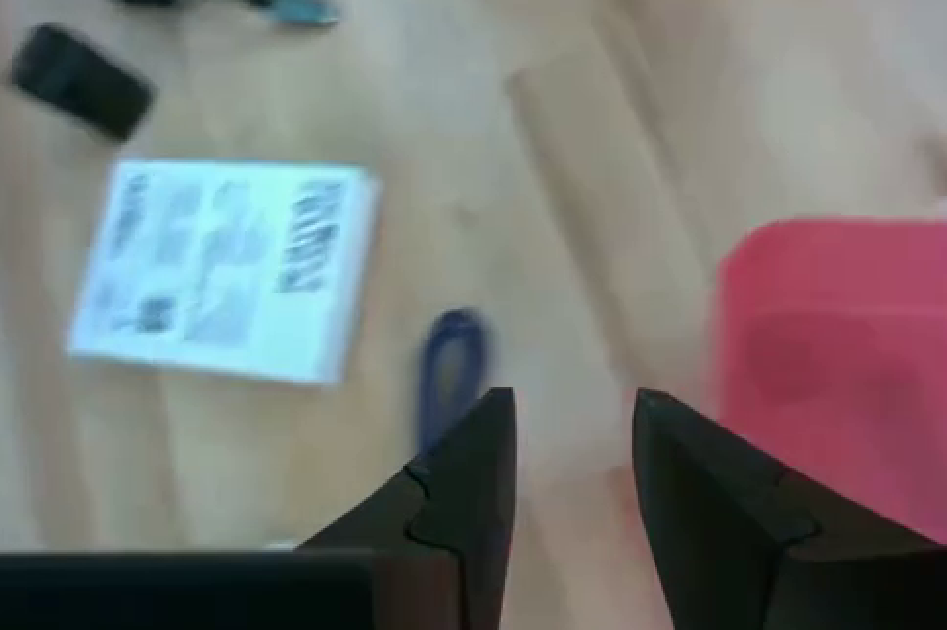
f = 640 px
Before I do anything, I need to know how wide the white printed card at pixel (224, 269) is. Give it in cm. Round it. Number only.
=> 8
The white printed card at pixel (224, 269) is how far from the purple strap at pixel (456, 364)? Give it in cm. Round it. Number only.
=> 10
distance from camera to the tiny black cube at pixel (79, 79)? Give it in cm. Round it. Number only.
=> 26
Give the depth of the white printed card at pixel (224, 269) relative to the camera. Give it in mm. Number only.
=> 243
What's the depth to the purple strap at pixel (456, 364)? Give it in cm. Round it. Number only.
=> 23
